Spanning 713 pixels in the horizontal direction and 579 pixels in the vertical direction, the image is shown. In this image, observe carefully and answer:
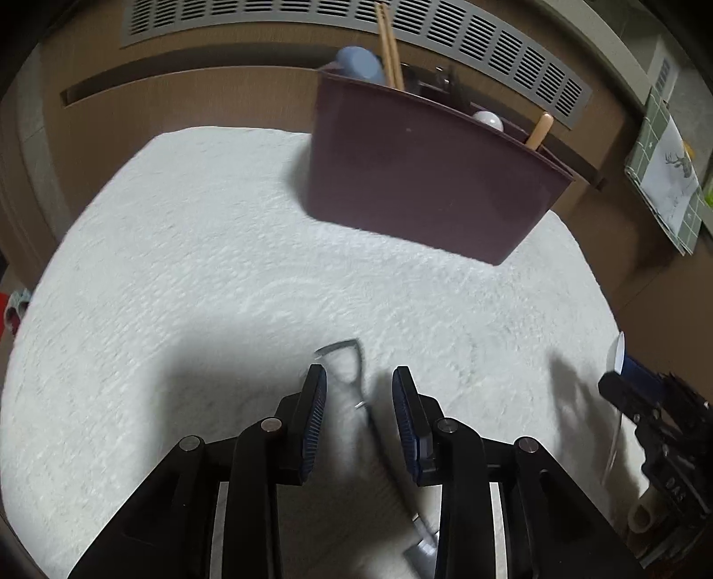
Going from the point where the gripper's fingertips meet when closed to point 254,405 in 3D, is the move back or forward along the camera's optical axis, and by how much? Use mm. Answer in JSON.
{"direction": "back", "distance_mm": 20}

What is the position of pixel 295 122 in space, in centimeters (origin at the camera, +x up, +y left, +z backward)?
(20.3, 7.1, -25.8)

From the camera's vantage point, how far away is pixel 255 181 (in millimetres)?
200

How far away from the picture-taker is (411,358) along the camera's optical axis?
145 mm

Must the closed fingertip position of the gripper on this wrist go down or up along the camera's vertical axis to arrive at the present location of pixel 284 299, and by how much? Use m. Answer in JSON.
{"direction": "up", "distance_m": 0.035}

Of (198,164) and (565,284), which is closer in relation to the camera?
(198,164)

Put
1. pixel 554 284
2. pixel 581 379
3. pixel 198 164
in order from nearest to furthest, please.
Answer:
pixel 581 379
pixel 198 164
pixel 554 284

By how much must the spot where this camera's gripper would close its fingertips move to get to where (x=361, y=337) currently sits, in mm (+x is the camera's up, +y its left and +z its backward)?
(15, -2, -15)

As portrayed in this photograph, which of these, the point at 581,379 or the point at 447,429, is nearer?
the point at 447,429

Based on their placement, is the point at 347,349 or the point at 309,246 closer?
the point at 347,349

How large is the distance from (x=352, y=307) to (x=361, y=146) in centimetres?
9.5

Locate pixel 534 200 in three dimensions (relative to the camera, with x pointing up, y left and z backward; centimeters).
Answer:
(7.2, -12.5, -15.6)

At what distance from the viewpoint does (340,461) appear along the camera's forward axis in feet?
0.349

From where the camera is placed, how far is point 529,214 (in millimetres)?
167

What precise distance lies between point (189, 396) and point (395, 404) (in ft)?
0.306

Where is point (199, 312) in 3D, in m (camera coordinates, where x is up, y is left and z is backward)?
(-0.006, 0.084, -0.128)

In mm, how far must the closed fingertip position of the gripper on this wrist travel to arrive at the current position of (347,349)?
14

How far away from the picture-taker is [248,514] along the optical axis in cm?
4.3

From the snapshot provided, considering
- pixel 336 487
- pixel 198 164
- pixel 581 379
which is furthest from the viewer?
pixel 198 164

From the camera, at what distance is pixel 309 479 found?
0.099m

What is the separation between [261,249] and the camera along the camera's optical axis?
0.532 feet

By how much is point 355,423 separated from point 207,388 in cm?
7.1

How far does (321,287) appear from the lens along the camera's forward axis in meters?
0.157

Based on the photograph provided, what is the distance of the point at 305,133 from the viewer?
0.878 ft

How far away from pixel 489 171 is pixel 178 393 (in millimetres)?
211

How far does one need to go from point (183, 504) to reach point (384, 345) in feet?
0.397

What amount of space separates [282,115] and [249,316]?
0.812ft
